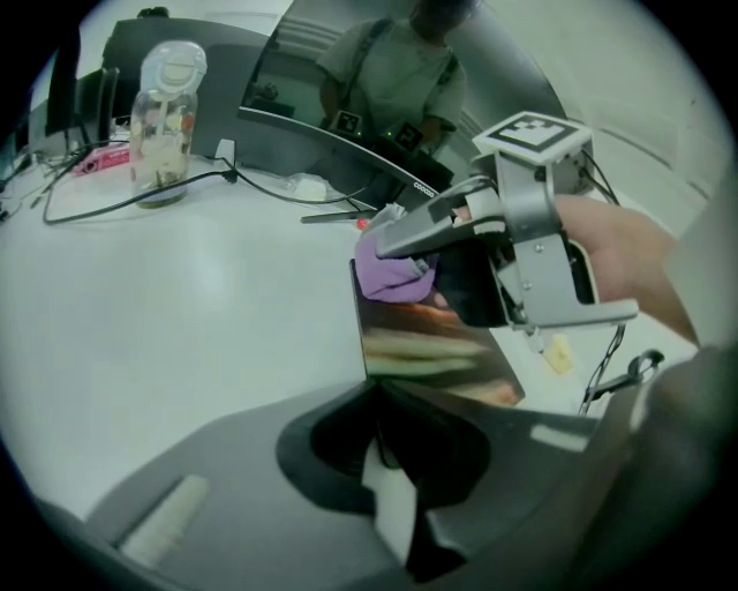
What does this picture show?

A person uses a hand-held gripper to hold a purple cloth over a dark, glossy item on a white table, with a monitor and a clear bottle behind.

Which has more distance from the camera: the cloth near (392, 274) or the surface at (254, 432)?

the cloth near (392, 274)

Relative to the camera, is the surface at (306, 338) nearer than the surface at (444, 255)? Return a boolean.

true

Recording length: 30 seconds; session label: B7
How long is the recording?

30 seconds

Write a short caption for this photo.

Hand-held gripper with a purple cloth at a desk

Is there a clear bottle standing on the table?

Yes, a clear bottle is standing on the table.

